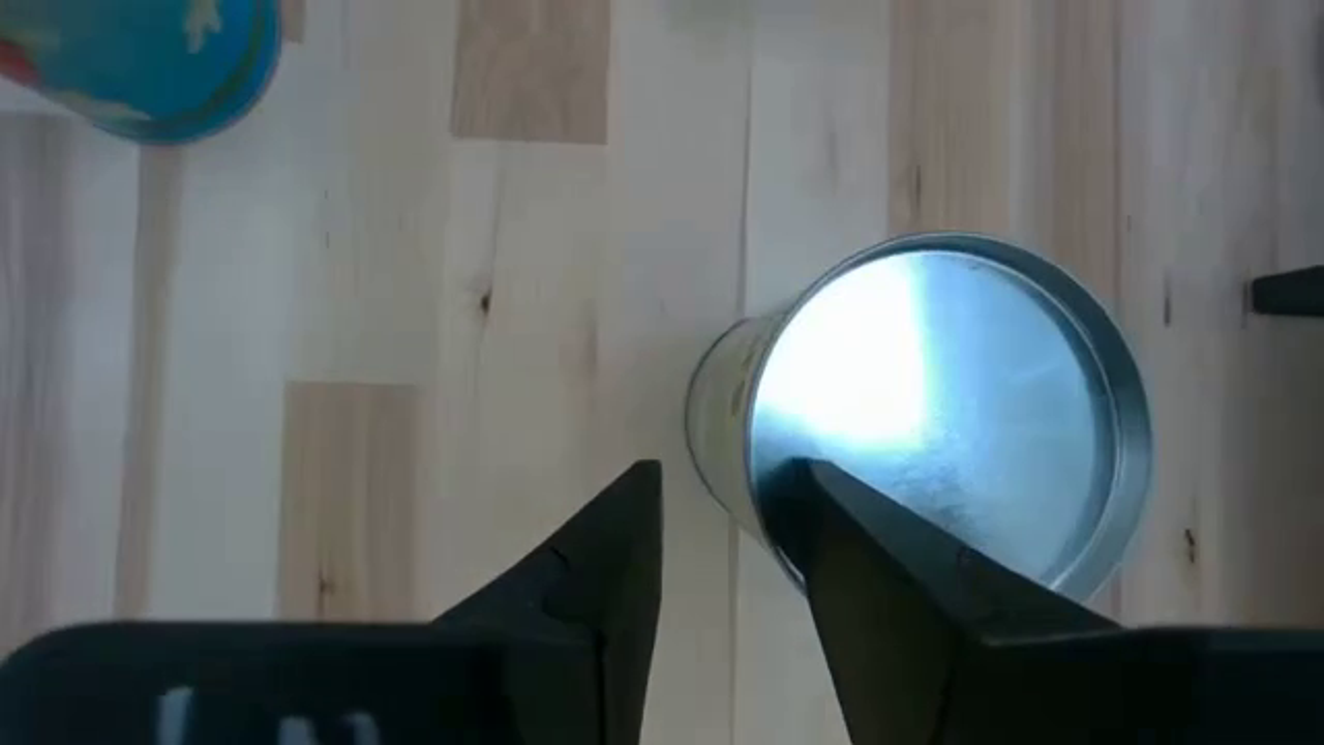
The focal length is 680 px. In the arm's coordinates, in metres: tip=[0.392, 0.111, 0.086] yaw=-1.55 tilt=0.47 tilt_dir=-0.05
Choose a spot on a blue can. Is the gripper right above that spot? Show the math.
Blue can: at (158, 65)
Where the gripper would land: (735, 489)
Gap right in the image ≈ -0.136 m
Gap up in the image ≈ 0.101 m
Image right, in the arm's axes = (cos(yaw), sin(yaw)) = (cos(-1.55), sin(-1.55)) = (0.021, -1.000)
Image up, in the arm's axes = (-sin(yaw), cos(yaw)) = (1.000, 0.021)
Move = gap right × image right + gap up × image up = -0.136 × (0.021, -1.000) + 0.101 × (1.000, 0.021) = (0.098, 0.138) m
Goal = tip + move = (0.392, 0.111) + (0.098, 0.138) = (0.490, 0.249) m
Length of the move = √(0.098² + 0.138²) = 0.169 m
Lined up (within 0.02 m)? 0.169 ≥ 0.02, so no
